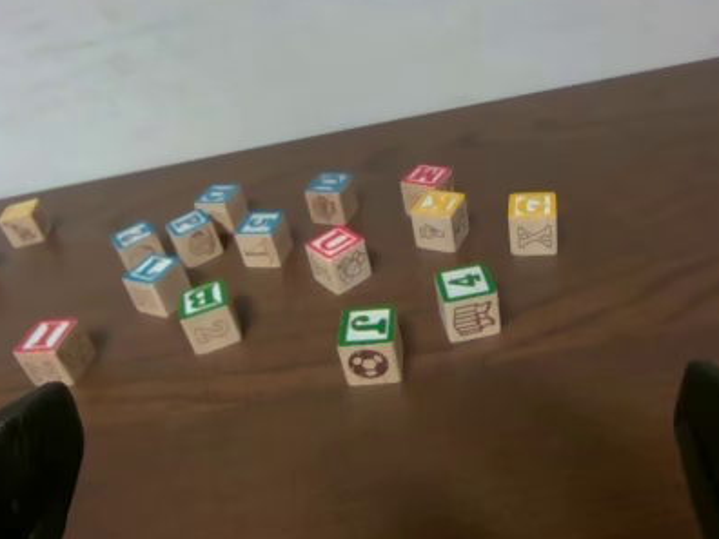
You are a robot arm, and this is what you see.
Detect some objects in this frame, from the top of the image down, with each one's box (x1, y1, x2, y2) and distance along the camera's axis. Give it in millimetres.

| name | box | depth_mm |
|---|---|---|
| wooden alphabet block | [401, 165, 454, 214] | 440 |
| wooden alphabet block | [305, 172, 358, 225] | 452 |
| wooden alphabet block | [194, 183, 249, 234] | 473 |
| wooden alphabet block | [410, 191, 468, 252] | 398 |
| wooden alphabet block | [508, 192, 559, 256] | 375 |
| wooden alphabet block | [167, 209, 223, 267] | 443 |
| wooden alphabet block | [236, 211, 292, 269] | 423 |
| wooden alphabet block | [113, 221, 165, 270] | 444 |
| wooden alphabet block | [305, 227, 372, 294] | 380 |
| wooden alphabet block | [123, 254, 191, 318] | 393 |
| wooden alphabet block | [436, 263, 501, 343] | 322 |
| wooden alphabet block | [180, 281, 241, 354] | 356 |
| wooden alphabet block | [338, 307, 403, 387] | 307 |
| wooden alphabet block | [15, 318, 94, 387] | 356 |

